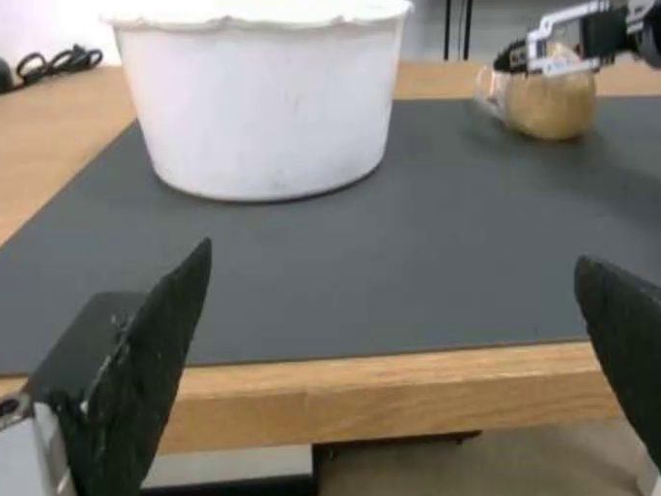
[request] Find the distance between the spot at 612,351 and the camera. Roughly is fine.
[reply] 0.11 m
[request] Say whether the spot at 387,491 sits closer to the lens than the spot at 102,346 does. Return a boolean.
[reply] false
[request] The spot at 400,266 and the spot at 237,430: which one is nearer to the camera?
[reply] the spot at 237,430
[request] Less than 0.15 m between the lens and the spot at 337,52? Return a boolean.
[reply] false
